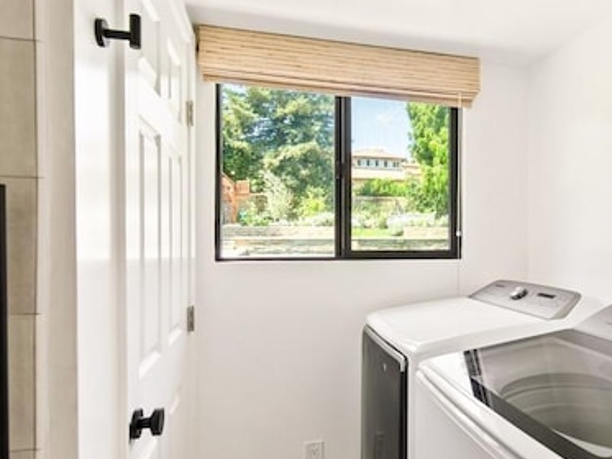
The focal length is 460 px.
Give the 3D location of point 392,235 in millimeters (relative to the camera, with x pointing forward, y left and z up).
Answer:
(2190, -430, -29)

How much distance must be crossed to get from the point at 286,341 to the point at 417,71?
1369mm

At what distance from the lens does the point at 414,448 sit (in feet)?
4.10

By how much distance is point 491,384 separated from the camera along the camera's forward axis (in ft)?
3.15

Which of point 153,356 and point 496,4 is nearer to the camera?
point 153,356

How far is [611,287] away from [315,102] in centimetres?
151

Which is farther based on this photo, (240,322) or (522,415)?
(240,322)

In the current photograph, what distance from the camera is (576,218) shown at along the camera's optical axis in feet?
6.05

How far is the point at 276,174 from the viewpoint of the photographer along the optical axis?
2176 mm

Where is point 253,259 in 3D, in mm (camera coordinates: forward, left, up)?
(2092, 213, -137)

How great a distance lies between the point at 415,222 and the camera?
2213 mm

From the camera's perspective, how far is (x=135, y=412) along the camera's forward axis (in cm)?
106

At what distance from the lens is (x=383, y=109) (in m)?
2.21

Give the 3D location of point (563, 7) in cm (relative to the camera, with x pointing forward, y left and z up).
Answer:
(164, -98, 84)

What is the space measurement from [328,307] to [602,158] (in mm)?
1332

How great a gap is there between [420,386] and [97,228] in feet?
2.73

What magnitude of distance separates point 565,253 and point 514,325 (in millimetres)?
759

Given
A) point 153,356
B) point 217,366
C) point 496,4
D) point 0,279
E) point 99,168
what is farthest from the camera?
point 217,366

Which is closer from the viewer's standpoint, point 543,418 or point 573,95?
point 543,418

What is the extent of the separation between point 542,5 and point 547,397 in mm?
1460

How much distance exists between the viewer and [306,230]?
2173mm

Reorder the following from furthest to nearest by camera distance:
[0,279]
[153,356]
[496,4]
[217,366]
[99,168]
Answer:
[217,366] → [496,4] → [153,356] → [99,168] → [0,279]

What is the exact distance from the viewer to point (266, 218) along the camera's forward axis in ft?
7.10
